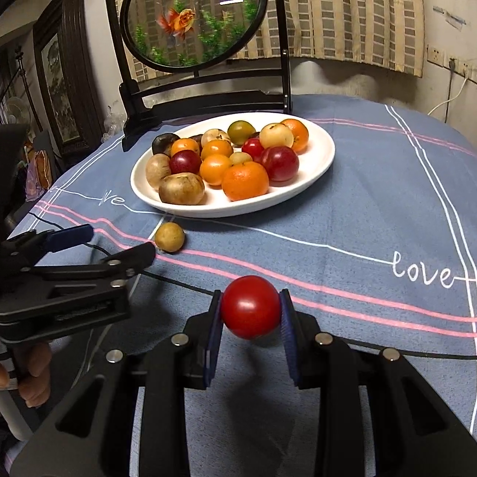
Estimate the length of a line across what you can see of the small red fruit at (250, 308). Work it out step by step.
Actual size ≈ 3.2 cm
Endpoints: (245, 275), (255, 338)
Apparent size = √((255 − 245)² + (338 − 275)²) = 64 px
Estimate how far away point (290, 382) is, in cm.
11.6
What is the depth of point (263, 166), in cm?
21.7
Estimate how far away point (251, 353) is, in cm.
13.3
